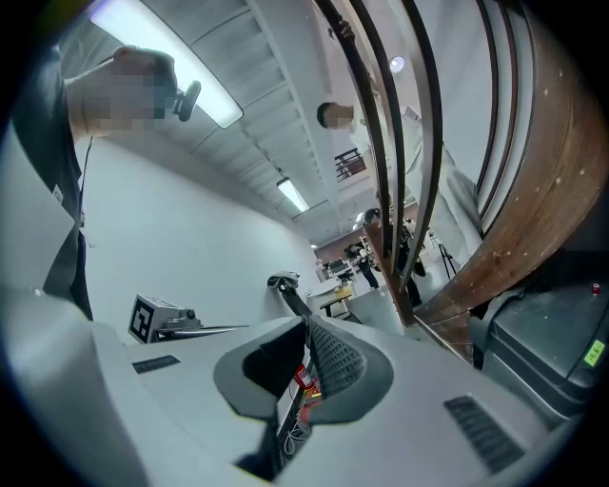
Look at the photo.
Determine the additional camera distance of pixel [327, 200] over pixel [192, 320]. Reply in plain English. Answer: The gap is 3.64 m.
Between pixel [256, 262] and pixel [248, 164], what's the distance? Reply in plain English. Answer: About 1.29 m apart.
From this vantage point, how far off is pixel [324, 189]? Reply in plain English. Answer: Estimated at 3.24 m.
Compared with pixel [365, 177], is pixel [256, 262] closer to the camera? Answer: yes
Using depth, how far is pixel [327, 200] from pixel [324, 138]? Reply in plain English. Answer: Estimated: 2.32 m.
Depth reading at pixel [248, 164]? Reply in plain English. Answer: 1.70 m, roughly.
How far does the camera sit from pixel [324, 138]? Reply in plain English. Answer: About 1.54 m.
